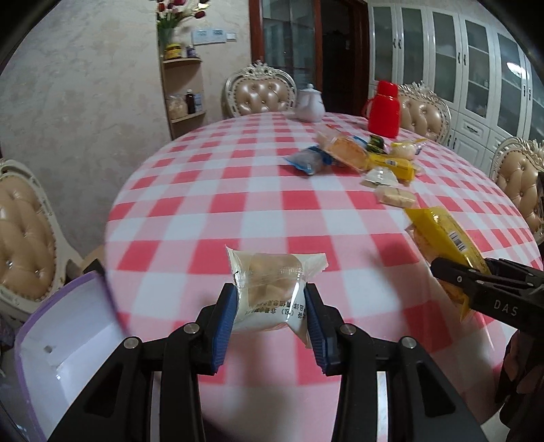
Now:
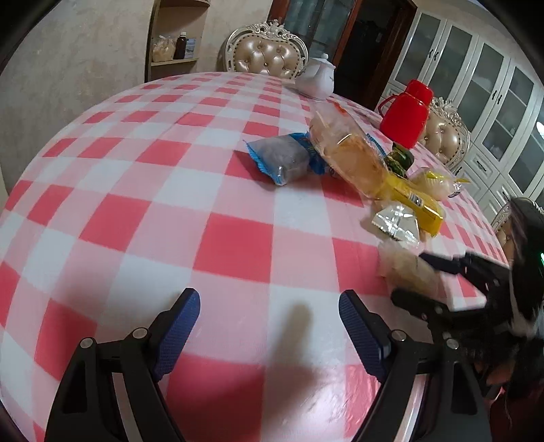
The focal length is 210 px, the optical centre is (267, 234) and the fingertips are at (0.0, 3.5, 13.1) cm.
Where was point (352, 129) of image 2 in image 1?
[339, 135]
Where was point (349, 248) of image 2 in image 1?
[357, 194]
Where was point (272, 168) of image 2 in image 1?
[304, 166]
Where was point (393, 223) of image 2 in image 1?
[378, 177]
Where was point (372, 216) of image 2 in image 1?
[367, 180]
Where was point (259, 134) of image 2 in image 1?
[288, 154]
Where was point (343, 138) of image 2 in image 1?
[335, 141]
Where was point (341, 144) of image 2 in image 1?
[334, 144]
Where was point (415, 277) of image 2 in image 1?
[398, 196]
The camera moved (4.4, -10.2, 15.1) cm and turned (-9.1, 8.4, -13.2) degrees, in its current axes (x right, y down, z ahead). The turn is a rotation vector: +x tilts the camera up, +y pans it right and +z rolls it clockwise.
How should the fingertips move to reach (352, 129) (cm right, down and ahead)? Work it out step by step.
Match in image 1: (339, 135)
Lens distortion: too large to triangulate
Depth by eye: about 16.6 cm
Right of the camera: about 7.9 cm
Down from the camera: about -9.8 cm
From the fingertips = (right, down, depth) - fingertips = (7.9, -9.8, 16.6) - (0.0, 3.5, 13.1) = (7.9, -13.3, 3.5) cm
Between the fingers? no
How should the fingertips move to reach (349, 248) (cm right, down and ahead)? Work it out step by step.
Match in image 1: (357, 194)
Lens distortion: small
With the camera's turn undone = (357, 194) rotated by (9.1, -8.4, 13.2) degrees = (335, 180)
Disparity in y = 180 - 248 = -68 px
Pixels from centre = 180 - 234 = -54 px
Depth = (focal length * move down - pixels from centre * move ahead) / disparity = (210 * (-10.2) - (-54) * 15.1) / (-68) = (-2142 - (-815.4)) / (-68) = -1326.6 / (-68) = 19.5 cm
Right of the camera: about 8.0 cm
Down from the camera: about 1.3 cm
From the fingertips = (right, down, depth) - fingertips = (8.0, 1.3, 19.5) - (0.0, 3.5, 13.1) = (8.0, -2.2, 6.4) cm
Between the fingers? no
